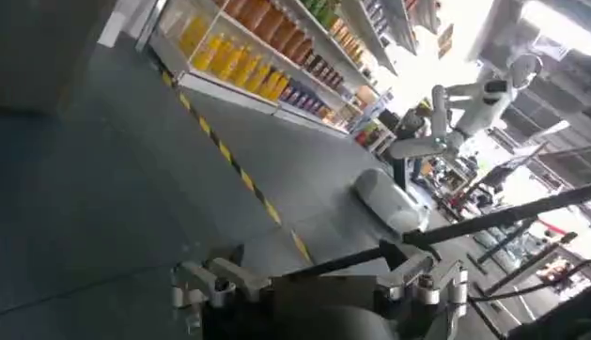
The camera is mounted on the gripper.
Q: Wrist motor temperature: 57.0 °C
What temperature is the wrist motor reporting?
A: The wrist motor is reporting 57.0 °C.
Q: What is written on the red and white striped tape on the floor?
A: The floor tape is black and yellow, not red and white, and no writing can be seen on it.
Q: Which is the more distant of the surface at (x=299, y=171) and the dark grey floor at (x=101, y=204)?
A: surface at (x=299, y=171)
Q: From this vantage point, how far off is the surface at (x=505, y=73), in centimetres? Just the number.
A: 211
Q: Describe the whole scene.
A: The tilted view shows an indoor space with a dark grey floor and shelves stocked with rows of colourful bottles. A white robot stands on the right, with cluttered tables and bright light behind it. Metal gripper parts are visible along the bottom edge.
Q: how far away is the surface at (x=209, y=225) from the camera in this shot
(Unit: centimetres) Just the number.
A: 103
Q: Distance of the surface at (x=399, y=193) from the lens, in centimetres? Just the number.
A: 245
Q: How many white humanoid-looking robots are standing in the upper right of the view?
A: Just one.
